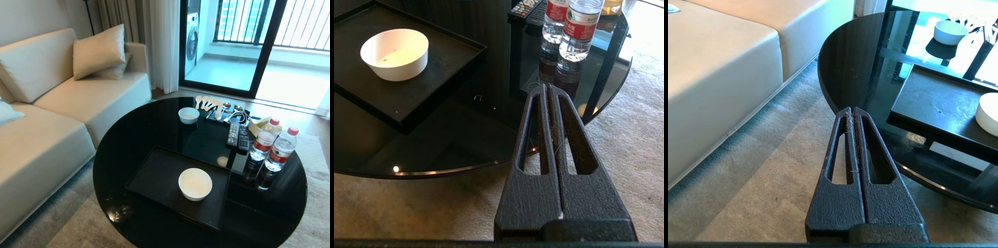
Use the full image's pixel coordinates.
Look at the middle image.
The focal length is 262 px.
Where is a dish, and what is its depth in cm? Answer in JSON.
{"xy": [394, 54], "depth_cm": 52.6}
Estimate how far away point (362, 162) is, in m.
0.38
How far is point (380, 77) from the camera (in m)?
0.48
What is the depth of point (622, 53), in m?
0.60
